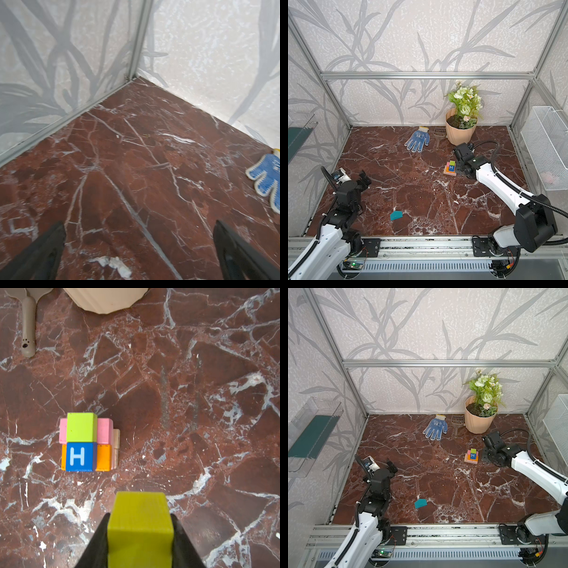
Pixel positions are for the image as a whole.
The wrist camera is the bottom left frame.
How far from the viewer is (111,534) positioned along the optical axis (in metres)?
0.072

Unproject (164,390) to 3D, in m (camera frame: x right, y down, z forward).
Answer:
(0.035, -0.051, 0.236)

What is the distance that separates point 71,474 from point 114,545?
0.589ft

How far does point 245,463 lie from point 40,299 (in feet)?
1.287

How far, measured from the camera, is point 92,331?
0.822 ft

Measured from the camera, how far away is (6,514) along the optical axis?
0.228m

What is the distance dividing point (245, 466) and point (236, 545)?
9.8 cm

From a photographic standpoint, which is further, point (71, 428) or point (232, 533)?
point (232, 533)

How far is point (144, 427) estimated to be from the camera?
23.2cm

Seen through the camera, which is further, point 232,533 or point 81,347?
point 81,347

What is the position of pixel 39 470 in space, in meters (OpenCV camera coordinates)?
(-0.148, 0.059, 0.232)

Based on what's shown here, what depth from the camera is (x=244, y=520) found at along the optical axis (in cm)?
21.4

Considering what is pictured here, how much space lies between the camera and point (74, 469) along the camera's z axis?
0.170m

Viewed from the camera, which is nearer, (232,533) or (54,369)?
(232,533)

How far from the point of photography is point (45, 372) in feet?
0.811

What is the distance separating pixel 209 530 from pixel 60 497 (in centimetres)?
21.1

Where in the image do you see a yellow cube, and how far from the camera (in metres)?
[139, 507], 0.085 metres

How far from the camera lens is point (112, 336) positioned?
0.814 feet
